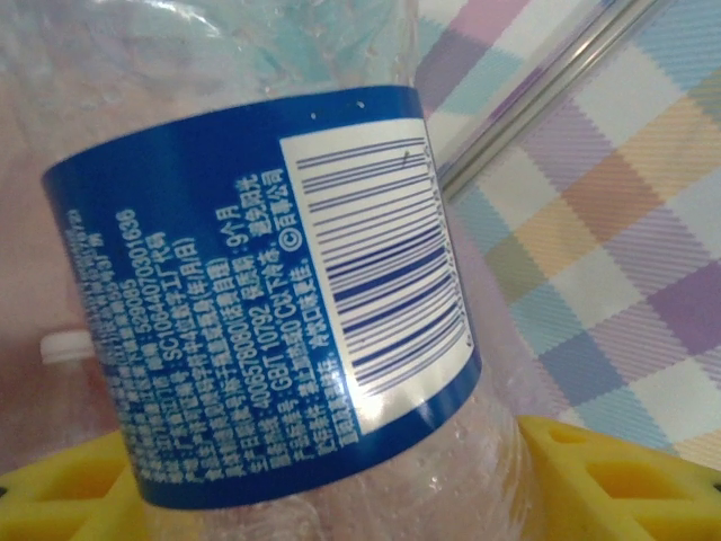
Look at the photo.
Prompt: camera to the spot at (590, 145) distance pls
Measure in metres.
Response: Approximately 0.579m.

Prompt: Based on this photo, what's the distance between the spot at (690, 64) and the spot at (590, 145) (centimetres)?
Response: It comes to 12.7cm.

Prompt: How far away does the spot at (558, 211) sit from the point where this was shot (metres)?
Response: 0.620m.

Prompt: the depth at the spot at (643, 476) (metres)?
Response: 0.069m.

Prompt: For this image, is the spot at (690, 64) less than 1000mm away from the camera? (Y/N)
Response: Y

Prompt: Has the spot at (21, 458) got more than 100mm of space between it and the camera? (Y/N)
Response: Y

